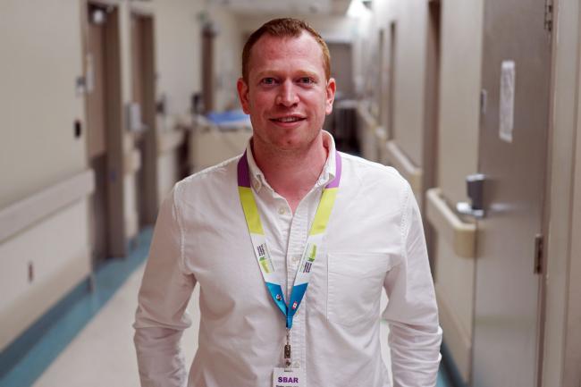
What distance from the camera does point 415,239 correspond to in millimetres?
1960

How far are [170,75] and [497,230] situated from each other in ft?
23.1

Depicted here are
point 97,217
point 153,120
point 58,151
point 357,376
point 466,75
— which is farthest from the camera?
point 153,120

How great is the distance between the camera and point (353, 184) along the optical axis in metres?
1.94

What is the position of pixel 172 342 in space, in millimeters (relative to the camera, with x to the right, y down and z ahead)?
(-306, 386, 2059)

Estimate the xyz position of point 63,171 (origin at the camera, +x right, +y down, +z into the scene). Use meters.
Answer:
(-1.54, -0.15, 5.40)

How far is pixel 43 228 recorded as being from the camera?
199 inches

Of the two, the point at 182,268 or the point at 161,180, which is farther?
the point at 161,180

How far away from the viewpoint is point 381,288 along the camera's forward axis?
1.94 meters

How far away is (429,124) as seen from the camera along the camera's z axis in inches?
217

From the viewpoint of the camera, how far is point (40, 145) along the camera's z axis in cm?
488

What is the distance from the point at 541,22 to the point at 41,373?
3.21m

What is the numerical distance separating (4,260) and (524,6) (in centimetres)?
302

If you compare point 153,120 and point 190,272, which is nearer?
point 190,272

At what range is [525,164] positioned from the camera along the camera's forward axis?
2762 millimetres

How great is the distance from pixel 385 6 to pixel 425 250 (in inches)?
293

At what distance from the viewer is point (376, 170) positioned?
197 centimetres

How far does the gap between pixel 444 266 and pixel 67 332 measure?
2419mm

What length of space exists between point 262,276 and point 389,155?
242 inches

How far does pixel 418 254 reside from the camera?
6.46 feet

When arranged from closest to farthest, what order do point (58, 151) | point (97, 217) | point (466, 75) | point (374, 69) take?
point (466, 75) < point (58, 151) < point (97, 217) < point (374, 69)

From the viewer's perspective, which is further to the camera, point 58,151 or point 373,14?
point 373,14

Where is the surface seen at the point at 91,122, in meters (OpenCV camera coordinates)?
(-1.66, -0.59, 6.63)
